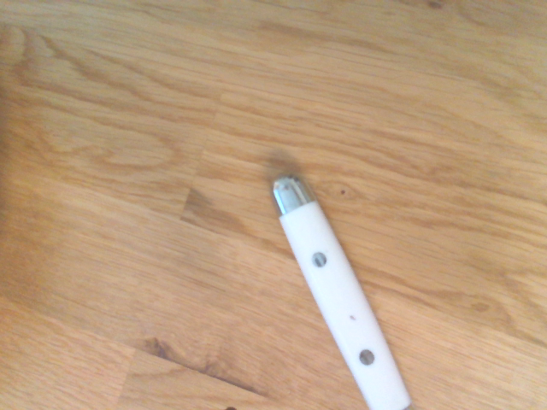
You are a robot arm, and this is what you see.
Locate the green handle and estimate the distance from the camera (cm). green handle not visible
